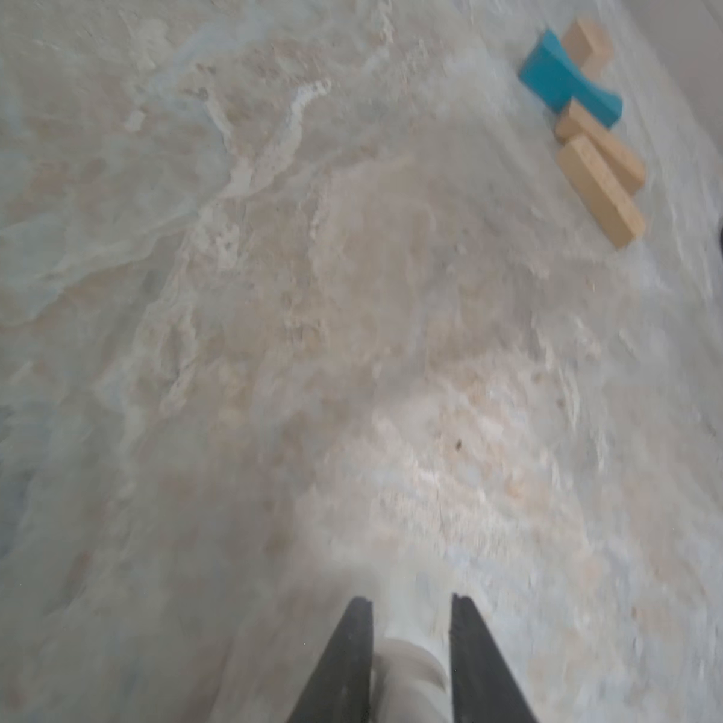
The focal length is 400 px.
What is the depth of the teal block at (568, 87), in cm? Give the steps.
Actual size ~ 7.4 cm
Opposite edges: (532, 51), (608, 127)
Size in pixels = sqrt((608 - 532)**2 + (127 - 51)**2) = 107 px
Depth = focal length * actual size / size in pixels = 400 * 7.4 / 107 = 27.7 cm
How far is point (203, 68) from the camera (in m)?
0.169
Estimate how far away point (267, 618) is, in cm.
11.6
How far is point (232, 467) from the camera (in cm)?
12.5
